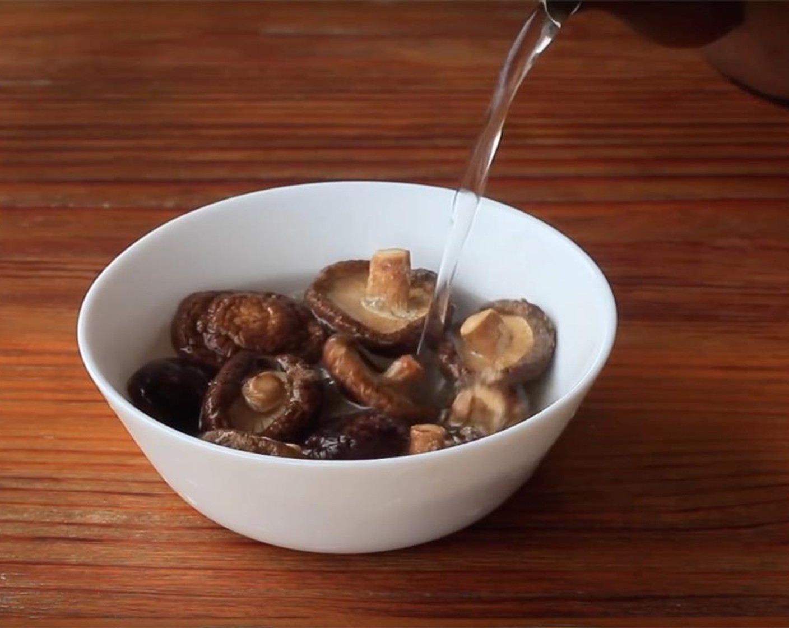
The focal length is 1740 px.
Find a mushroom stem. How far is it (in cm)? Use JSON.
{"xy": [389, 281], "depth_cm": 59.1}
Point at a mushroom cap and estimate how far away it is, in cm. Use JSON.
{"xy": [245, 326], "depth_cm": 57.6}
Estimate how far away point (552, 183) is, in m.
0.720
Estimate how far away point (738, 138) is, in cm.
75.5
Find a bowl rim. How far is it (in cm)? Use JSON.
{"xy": [340, 463], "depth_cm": 47.6}
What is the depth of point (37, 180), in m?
0.728
